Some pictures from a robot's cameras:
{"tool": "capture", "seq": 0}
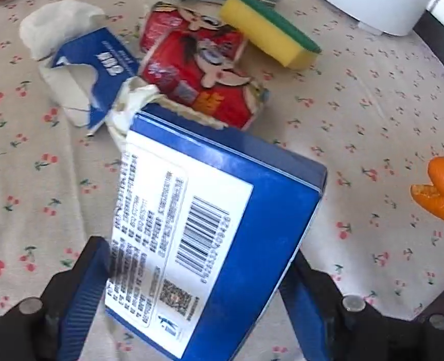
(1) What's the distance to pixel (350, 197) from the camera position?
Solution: Measured from the camera, pixel (350, 197) is 236 mm away.
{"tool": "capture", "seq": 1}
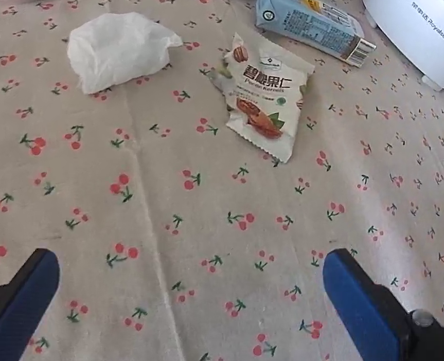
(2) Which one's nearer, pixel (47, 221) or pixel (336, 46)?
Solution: Looking at pixel (47, 221) and pixel (336, 46), what sits nearer the lens is pixel (47, 221).
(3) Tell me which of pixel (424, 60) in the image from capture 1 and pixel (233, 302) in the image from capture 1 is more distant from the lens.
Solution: Between pixel (424, 60) in the image from capture 1 and pixel (233, 302) in the image from capture 1, the one lying at greater depth is pixel (424, 60) in the image from capture 1.
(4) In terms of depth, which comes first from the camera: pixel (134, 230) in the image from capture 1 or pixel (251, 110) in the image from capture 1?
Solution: Comparing how far pixel (134, 230) in the image from capture 1 and pixel (251, 110) in the image from capture 1 are from the camera, the nearer is pixel (134, 230) in the image from capture 1.
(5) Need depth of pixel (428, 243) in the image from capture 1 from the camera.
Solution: The range from the camera to pixel (428, 243) in the image from capture 1 is 225 mm.
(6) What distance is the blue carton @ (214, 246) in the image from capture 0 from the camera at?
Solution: The blue carton @ (214, 246) in the image from capture 0 is at a depth of 86 mm.
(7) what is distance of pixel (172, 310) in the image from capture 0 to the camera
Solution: The camera is separated from pixel (172, 310) in the image from capture 0 by 101 mm.
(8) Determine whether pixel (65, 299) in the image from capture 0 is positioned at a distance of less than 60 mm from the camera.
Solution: Nope
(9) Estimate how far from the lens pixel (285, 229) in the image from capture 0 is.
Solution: From where the picture was taken, pixel (285, 229) in the image from capture 0 is about 77 mm away.
